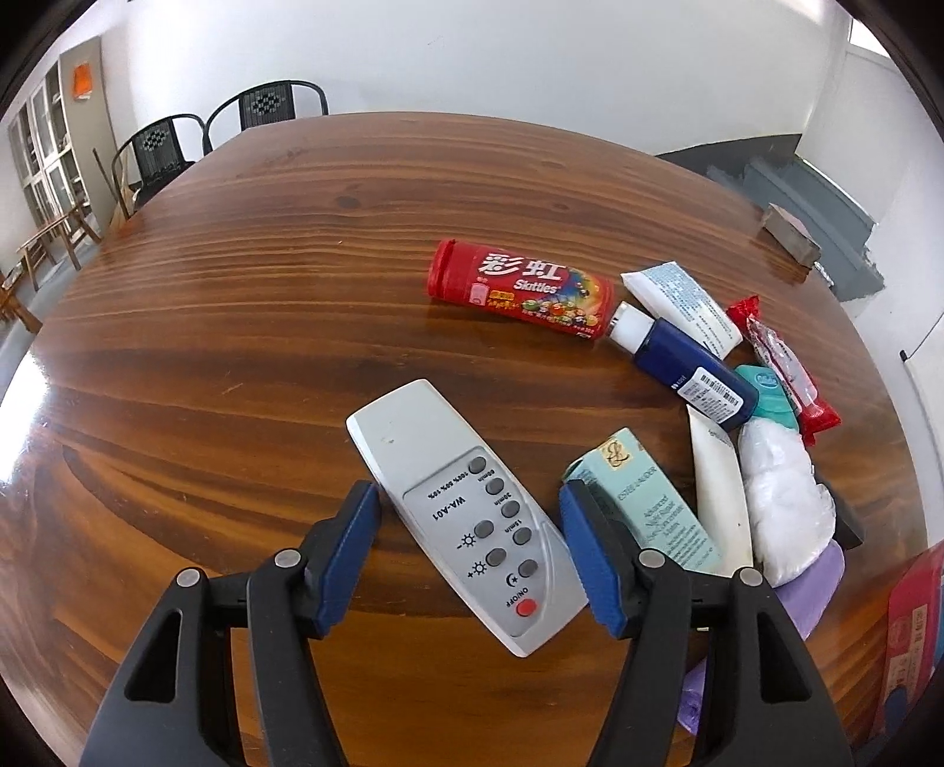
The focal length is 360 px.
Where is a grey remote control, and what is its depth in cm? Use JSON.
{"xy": [464, 514], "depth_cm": 11.3}
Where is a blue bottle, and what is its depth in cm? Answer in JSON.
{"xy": [685, 366], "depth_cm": 14.9}
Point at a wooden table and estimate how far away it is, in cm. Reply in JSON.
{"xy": [236, 354], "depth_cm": 15.6}
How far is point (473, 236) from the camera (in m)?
0.226
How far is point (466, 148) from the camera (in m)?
0.335
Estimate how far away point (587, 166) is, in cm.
34.8
